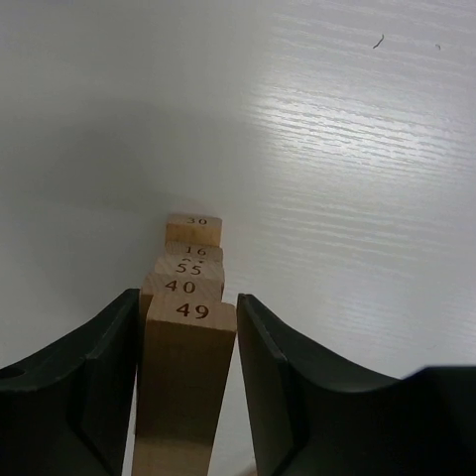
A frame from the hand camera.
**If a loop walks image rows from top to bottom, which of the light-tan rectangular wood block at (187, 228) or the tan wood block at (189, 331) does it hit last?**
the tan wood block

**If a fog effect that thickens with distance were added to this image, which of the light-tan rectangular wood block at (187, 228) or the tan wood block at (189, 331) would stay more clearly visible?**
the tan wood block

